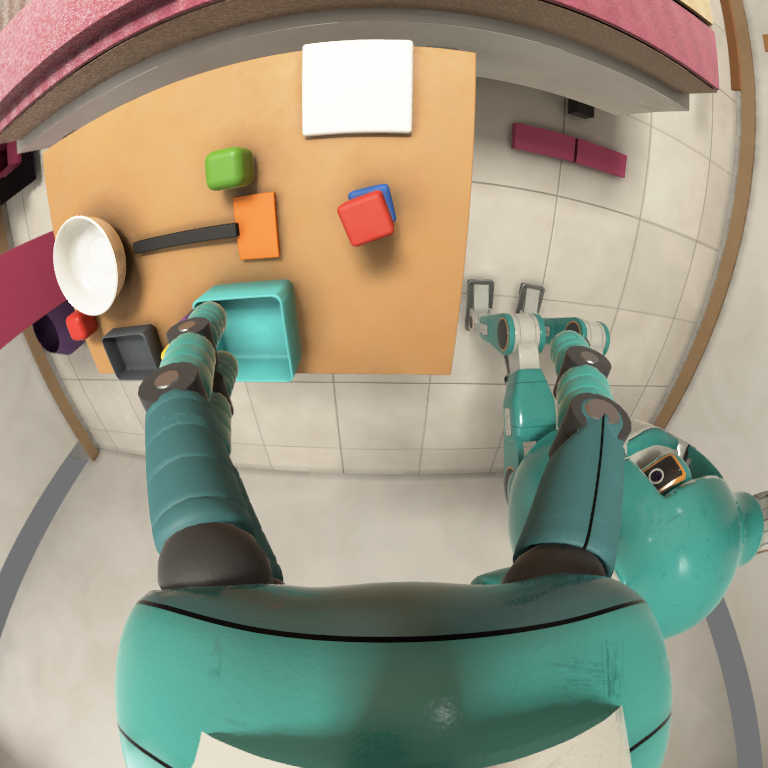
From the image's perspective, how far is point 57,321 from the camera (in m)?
0.954

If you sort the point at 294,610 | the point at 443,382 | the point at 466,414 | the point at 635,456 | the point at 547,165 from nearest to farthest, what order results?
the point at 294,610 → the point at 635,456 → the point at 547,165 → the point at 443,382 → the point at 466,414

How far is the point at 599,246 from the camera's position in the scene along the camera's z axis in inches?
38.97

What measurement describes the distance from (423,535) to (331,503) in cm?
47.9

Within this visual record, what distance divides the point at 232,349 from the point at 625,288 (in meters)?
1.422

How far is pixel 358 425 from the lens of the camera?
1.510 meters

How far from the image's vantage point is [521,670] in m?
0.022

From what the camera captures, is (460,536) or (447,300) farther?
(460,536)

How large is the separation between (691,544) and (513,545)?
1.123 feet

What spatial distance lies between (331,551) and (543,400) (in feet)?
3.729

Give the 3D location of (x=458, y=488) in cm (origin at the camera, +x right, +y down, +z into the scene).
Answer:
(38.9, 54.5, 163.7)

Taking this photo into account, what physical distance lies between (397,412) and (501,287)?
2.281 ft

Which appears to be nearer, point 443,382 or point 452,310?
point 452,310

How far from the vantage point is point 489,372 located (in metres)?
1.333

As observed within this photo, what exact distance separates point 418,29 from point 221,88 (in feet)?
1.289

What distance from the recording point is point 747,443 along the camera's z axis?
2.588 ft

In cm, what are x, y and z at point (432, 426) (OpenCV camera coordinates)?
(22.5, 19.7, 151.2)

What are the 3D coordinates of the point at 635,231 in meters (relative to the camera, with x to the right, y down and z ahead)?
(0.985, -0.597, 0.933)

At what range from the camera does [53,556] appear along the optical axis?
1.002 m

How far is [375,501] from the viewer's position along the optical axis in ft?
5.167

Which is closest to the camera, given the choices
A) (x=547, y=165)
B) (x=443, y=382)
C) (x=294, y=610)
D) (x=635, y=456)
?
(x=294, y=610)

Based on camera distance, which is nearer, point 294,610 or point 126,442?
point 294,610

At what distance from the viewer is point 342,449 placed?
1.608 m
